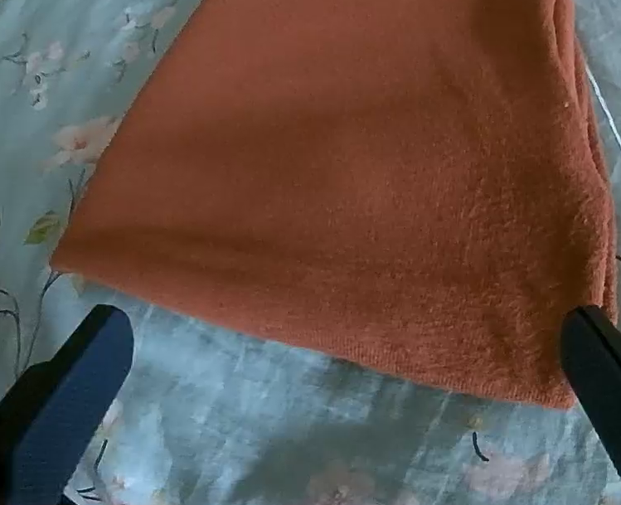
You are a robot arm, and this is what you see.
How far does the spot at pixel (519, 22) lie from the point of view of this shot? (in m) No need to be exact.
Estimated at 0.22 m.
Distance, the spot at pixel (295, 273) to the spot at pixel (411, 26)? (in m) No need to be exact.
I get 0.14 m.
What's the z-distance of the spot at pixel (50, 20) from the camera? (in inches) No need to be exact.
16 in, roughly.
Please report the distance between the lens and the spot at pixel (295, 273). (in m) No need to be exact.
Its depth is about 0.19 m.
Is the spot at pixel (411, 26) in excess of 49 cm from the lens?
No.
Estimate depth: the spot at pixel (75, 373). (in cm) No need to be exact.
I'd say 9 cm.
